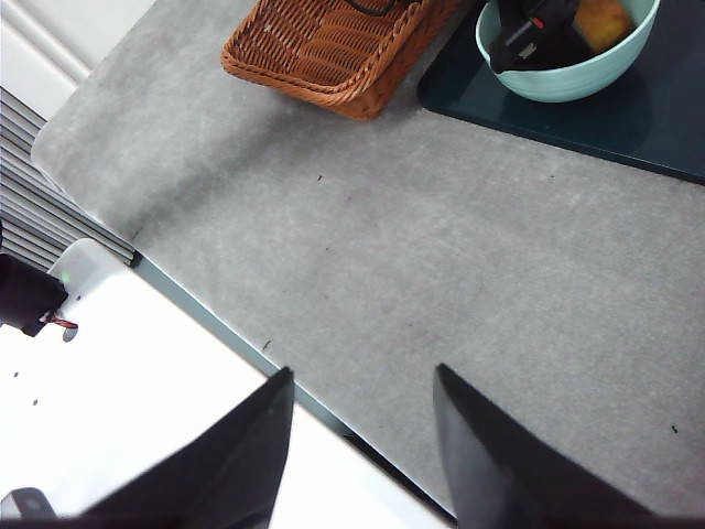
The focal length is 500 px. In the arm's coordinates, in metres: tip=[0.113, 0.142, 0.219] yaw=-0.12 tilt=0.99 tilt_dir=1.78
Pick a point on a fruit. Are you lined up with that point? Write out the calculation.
Fruit: pixel (605, 22)
Where the gripper would land if lowered vertically: (517, 485)
Offset right in the picture ≈ 0.110 m
Offset up in the picture ≈ 0.275 m
Picture right, in the arm's axes = (cos(yaw), sin(yaw)) = (cos(-0.12), sin(-0.12)) = (0.993, -0.120)
Picture up, in the arm's axes = (-sin(yaw), cos(yaw)) = (0.120, 0.993)
Move = offset right × picture right + offset up × picture up = 0.110 × (0.993, -0.120) + 0.275 × (0.120, 0.993) = (0.142, 0.260) m
Target = tip + move = (0.113, 0.142) + (0.142, 0.260) = (0.255, 0.402) m
Length of the move = √(0.142² + 0.260²) = 0.296 m
Lined up (within 0.02 m)? 0.296 ≥ 0.02, so no
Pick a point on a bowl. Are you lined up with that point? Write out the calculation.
Bowl: pixel (562, 77)
Where the gripper would land if lowered vertically: (517, 485)
Offset right in the picture ≈ 0.074 m
Offset up in the picture ≈ 0.227 m
Picture right, in the arm's axes = (cos(yaw), sin(yaw)) = (cos(-0.12), sin(-0.12)) = (0.993, -0.120)
Picture up, in the arm's axes = (-sin(yaw), cos(yaw)) = (0.120, 0.993)
Move = offset right × picture right + offset up × picture up = 0.074 × (0.993, -0.120) + 0.227 × (0.120, 0.993) = (0.101, 0.217) m
Target = tip + move = (0.113, 0.142) + (0.101, 0.217) = (0.214, 0.359) m
Length of the move = √(0.101² + 0.217²) = 0.239 m
Lined up (within 0.02 m)? 0.239 ≥ 0.02, so no
